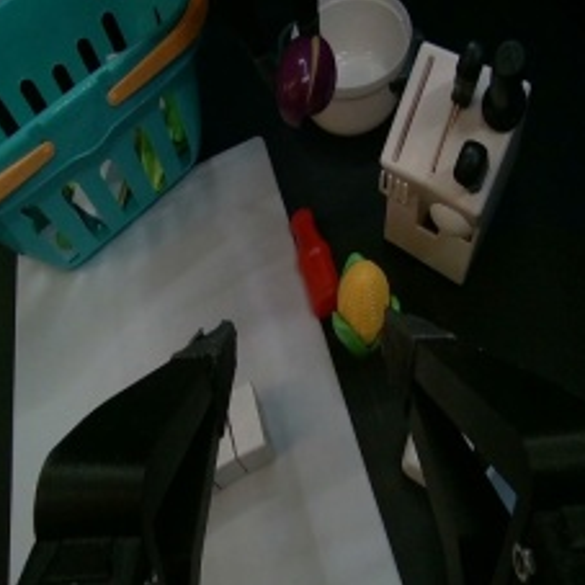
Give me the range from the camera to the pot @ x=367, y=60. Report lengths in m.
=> Approx. 0.432 m
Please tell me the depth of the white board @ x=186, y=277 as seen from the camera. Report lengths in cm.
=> Approx. 36.8 cm
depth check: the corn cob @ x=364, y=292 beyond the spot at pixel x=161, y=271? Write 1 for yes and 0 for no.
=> 0
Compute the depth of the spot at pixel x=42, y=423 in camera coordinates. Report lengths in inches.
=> Approx. 13.1 in
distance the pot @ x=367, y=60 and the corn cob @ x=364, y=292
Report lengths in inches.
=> Approx. 9.7 in
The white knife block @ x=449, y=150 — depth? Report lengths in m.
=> Approx. 0.250 m
